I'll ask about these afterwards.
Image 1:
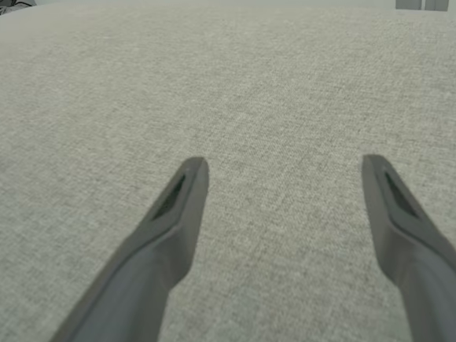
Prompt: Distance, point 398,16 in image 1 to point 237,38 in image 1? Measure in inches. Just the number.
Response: 4.5

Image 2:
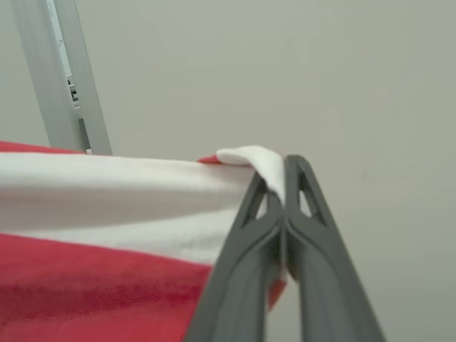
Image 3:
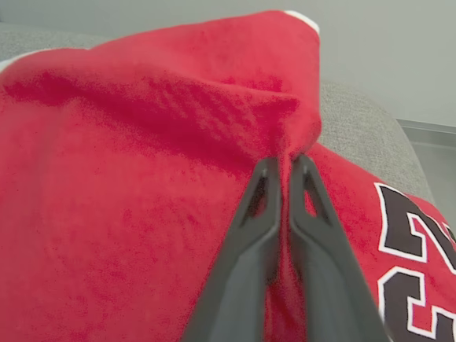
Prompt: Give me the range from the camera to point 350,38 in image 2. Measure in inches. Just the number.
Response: 17.3

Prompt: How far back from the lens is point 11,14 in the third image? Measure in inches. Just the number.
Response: 24.1

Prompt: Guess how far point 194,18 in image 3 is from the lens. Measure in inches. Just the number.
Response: 23.3

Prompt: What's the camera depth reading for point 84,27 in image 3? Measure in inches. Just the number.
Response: 24.6

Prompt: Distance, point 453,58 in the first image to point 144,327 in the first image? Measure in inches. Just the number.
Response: 7.9

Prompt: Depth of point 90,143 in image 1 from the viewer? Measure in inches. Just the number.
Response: 7.9

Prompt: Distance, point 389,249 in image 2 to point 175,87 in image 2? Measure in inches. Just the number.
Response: 13.5

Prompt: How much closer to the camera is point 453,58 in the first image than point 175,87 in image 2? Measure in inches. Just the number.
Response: 11.9

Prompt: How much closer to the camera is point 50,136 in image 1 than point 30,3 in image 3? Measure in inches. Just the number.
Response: 15.0

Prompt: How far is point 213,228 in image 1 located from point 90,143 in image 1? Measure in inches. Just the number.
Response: 3.7

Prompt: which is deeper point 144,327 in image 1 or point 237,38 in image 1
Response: point 237,38 in image 1

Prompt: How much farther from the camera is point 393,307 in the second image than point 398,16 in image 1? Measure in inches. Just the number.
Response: 10.3

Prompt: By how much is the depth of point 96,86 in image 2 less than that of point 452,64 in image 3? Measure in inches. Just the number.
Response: 4.5

